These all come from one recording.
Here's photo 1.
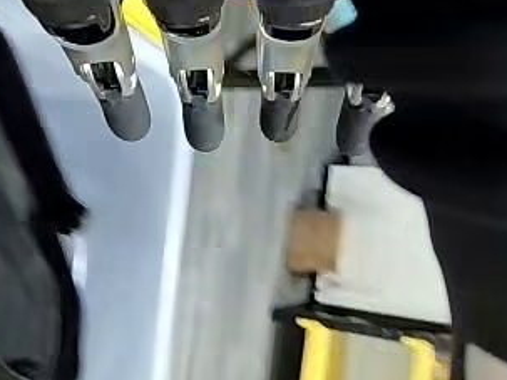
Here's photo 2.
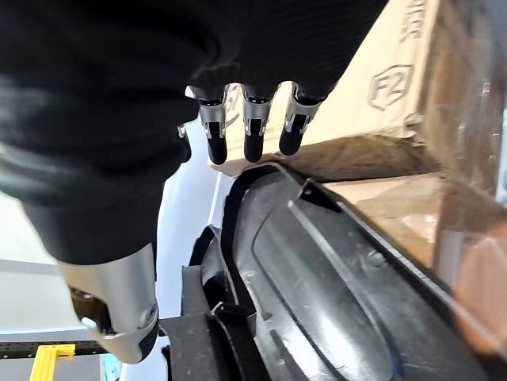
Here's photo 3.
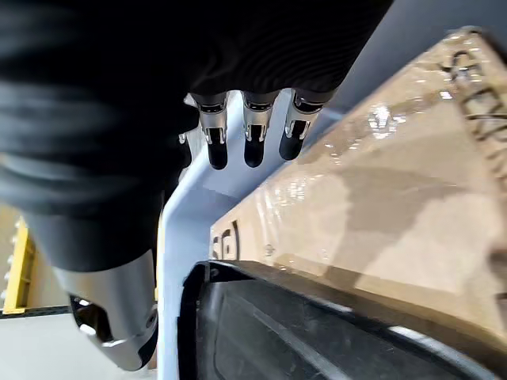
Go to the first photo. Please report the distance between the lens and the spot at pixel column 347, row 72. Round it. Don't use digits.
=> seven centimetres
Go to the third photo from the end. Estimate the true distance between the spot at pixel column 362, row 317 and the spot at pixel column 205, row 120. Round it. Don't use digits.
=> one hundred forty-one centimetres
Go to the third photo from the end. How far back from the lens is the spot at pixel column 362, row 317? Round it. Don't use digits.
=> one hundred forty-nine centimetres
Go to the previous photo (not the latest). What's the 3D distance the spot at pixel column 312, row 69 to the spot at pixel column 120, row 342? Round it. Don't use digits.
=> eleven centimetres
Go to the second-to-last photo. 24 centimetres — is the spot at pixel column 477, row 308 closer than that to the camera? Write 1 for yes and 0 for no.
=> 1
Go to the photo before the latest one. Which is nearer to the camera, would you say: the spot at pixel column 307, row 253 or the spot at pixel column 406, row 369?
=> the spot at pixel column 406, row 369
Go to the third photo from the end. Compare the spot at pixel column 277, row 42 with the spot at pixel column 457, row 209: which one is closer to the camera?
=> the spot at pixel column 457, row 209
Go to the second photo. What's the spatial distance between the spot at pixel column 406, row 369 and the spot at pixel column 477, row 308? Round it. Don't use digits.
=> six centimetres
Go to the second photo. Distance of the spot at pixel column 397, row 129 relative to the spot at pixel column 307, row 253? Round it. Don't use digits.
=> twelve centimetres
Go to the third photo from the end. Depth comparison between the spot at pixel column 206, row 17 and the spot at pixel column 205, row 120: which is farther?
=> the spot at pixel column 205, row 120
